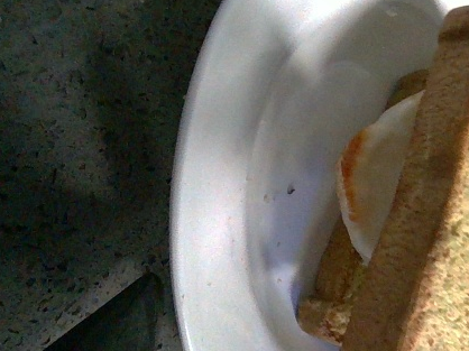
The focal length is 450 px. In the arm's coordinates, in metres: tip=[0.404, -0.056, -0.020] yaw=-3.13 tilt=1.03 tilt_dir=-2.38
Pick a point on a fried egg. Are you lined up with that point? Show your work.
Fried egg: pixel (373, 178)
Where the gripper would land, going straight down: (255, 282)
Offset right in the picture: about 0.038 m
Offset up in the picture: about 0.031 m
Picture right, in the arm's axes = (cos(yaw), sin(yaw)) = (cos(-3.13), sin(-3.13)) = (-1.000, -0.012)
Picture up, in the arm's axes = (-sin(yaw), cos(yaw)) = (0.012, -1.000)
Move = offset right * picture right + offset up * picture up = 0.038 * (-1.000, -0.012) + 0.031 * (0.012, -1.000) = (-0.038, -0.031) m
Goal = tip + move = (0.404, -0.056) + (-0.038, -0.031) = (0.366, -0.087) m
Distance to move = sqrt((-0.038)^2 + (-0.031)^2) = 0.049 m
Lined up (within 0.02 m)? 0.049 >= 0.02, so no
